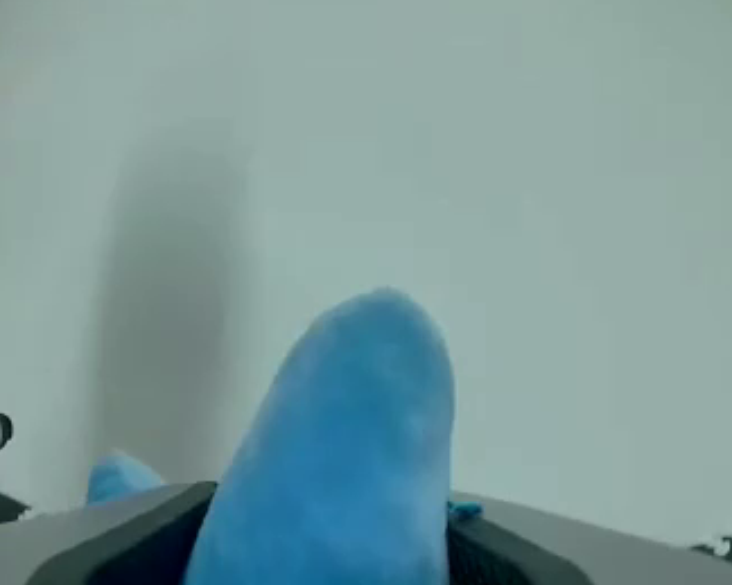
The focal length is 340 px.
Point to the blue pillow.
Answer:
(340, 511)

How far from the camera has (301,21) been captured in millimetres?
447

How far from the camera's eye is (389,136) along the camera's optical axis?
17.02 inches

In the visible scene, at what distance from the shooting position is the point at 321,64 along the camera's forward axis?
1.449 feet

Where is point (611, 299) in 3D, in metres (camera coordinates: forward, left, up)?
(0.409, -0.319, -0.005)

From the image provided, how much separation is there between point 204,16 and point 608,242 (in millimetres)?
704

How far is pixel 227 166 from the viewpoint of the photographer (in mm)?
442

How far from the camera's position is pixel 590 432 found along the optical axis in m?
0.401

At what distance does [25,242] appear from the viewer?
45.4cm

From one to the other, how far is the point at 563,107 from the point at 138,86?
0.653m

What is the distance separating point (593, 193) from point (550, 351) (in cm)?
21.3

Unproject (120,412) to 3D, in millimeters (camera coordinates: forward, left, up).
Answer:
(432, 381, -187)

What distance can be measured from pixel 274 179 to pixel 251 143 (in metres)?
0.068

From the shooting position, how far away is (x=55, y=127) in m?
0.462

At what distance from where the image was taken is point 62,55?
469 millimetres
